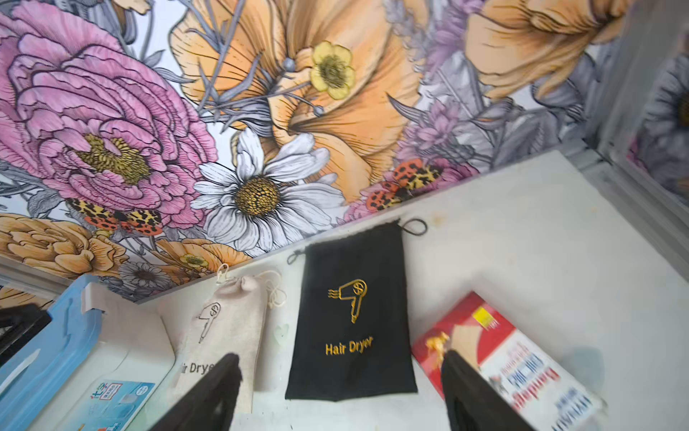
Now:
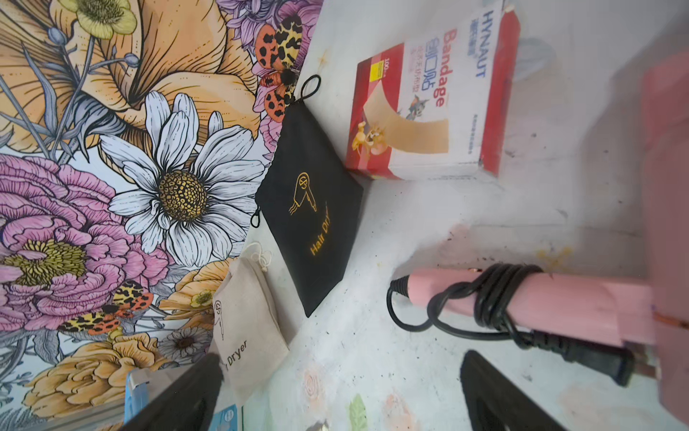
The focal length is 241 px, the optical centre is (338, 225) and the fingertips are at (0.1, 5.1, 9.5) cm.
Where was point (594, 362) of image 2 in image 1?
out of view
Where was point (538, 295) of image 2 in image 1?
out of view
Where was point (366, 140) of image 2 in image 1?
[440, 351]
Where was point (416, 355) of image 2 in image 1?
out of view
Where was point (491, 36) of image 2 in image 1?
[578, 417]
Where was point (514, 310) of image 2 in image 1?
out of view
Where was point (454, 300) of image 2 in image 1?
out of view
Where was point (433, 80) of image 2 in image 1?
[520, 385]
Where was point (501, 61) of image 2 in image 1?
out of view
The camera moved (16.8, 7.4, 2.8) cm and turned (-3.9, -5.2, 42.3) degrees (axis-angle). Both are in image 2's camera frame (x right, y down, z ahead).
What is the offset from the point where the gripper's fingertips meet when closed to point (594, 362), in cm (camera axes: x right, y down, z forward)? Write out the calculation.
Same point in image 1: out of view, so can't triangulate
Depth ≈ 13.2 cm
Right of the camera ≈ 14.1 cm
Down from the camera ≈ 7.0 cm
From the fingertips = (right, down, depth) - fingertips = (14.1, 7.0, 13.2) - (0.1, 5.1, 9.5) = (14.0, 1.9, 3.7) cm
If I closed now, would that point be between the fingertips? no
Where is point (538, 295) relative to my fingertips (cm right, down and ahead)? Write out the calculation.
Same point in image 1: out of view, so can't triangulate
Depth ≈ 14.2 cm
Right of the camera ≈ 11.8 cm
Down from the camera ≈ 3.8 cm
From the fingertips = (right, down, depth) - fingertips = (11.8, 3.8, 14.2) - (0.1, 5.1, 9.5) = (11.7, -1.3, 4.7) cm
If I closed now, would that point be between the fingertips? no
